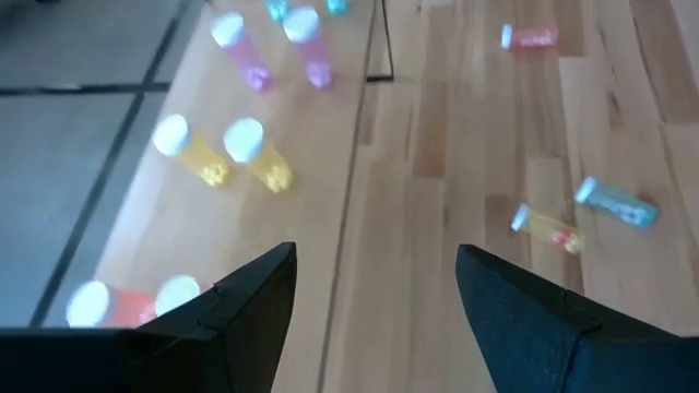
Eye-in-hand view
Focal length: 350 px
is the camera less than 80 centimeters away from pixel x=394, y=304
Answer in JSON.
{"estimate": true}
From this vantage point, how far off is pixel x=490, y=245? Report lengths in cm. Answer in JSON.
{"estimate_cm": 36.6}
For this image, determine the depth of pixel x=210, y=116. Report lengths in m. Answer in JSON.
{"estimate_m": 0.320}
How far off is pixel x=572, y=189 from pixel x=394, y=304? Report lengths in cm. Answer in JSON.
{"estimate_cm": 22.2}
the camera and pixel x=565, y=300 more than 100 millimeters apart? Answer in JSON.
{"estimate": false}
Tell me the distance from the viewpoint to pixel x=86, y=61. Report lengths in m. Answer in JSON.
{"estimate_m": 2.155}
